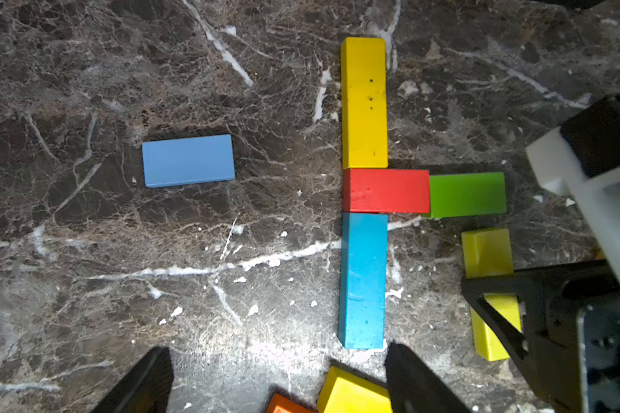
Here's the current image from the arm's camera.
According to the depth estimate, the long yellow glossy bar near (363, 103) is 8.3 inches from the camera.
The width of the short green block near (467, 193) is 1.2 inches.
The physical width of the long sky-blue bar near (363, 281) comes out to 1.3 inches.
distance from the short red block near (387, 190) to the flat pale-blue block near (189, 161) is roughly 5.5 inches
